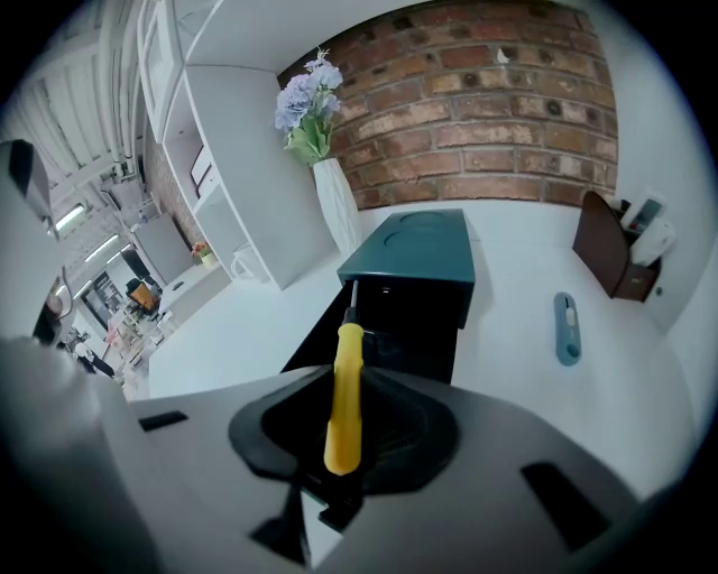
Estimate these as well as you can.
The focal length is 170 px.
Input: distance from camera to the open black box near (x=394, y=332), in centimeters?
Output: About 20.1 centimeters from the camera.
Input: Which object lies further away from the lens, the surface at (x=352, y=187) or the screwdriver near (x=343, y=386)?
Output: It would be the surface at (x=352, y=187).
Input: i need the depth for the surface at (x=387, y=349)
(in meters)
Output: Roughly 0.185 meters.
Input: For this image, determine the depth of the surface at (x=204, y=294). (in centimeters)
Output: 86.1 centimeters, roughly.
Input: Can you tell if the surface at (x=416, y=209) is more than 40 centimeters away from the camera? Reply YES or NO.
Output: NO.
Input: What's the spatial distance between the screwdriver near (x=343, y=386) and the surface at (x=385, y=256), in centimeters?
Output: Estimated: 15.7 centimeters.
